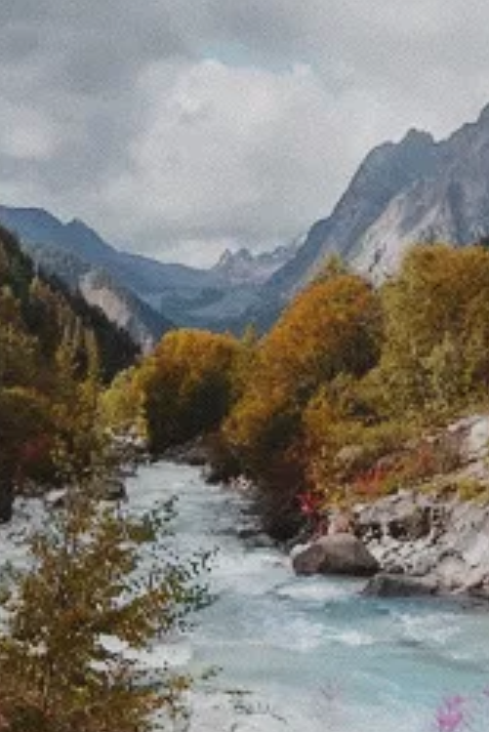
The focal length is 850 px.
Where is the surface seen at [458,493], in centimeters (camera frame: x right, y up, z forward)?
(671, -400, 2609)

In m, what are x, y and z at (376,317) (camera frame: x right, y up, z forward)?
(7.29, 2.59, 46.14)

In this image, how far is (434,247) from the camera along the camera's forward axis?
43274 mm

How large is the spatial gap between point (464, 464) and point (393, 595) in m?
8.39

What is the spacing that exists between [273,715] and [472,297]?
1309 inches

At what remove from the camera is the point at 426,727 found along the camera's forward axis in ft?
41.1

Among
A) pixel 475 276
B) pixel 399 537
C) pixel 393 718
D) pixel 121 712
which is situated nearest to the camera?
pixel 121 712

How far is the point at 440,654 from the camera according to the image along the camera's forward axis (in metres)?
16.6

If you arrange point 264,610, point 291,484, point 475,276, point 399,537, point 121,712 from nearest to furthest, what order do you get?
1. point 121,712
2. point 264,610
3. point 399,537
4. point 291,484
5. point 475,276

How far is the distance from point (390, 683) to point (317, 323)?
3108 cm

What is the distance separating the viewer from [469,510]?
24708mm

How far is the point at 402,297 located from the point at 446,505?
1754 centimetres

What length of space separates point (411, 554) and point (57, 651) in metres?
18.5

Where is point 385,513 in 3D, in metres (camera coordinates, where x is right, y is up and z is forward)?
(4.56, -4.78, 26.95)

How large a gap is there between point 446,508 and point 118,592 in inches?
792

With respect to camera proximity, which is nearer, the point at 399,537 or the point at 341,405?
the point at 399,537

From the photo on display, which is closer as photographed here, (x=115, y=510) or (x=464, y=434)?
(x=115, y=510)

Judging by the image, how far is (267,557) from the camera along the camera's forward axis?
2719cm

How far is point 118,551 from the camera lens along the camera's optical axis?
7.20 m

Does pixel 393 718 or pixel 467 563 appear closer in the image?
pixel 393 718

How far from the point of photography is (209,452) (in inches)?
2252

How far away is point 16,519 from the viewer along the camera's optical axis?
25.3 metres

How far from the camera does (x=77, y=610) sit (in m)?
6.96
